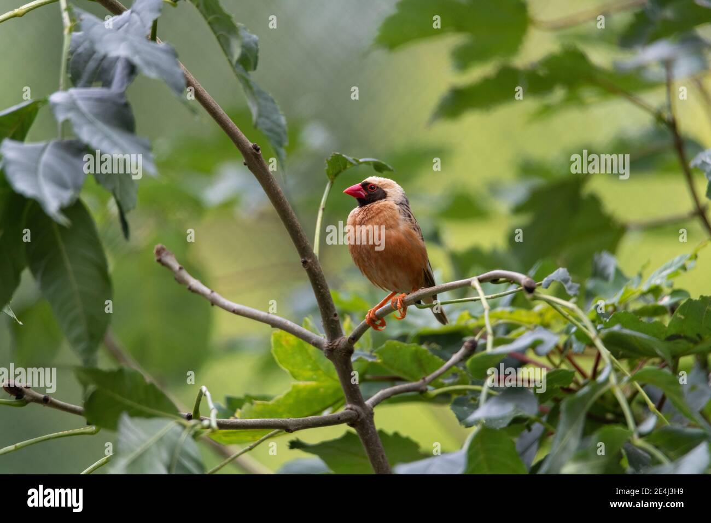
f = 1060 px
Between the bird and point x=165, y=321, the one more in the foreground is the bird.
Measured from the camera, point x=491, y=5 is 833 millimetres away.
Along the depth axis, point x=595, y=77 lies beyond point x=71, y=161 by 361 millimetres.
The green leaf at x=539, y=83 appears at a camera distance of 843 millimetres.
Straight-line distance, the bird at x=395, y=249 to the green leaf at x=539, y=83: 181 millimetres.
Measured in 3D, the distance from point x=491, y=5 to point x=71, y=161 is 438 millimetres.
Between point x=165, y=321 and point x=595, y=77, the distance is 464 millimetres.
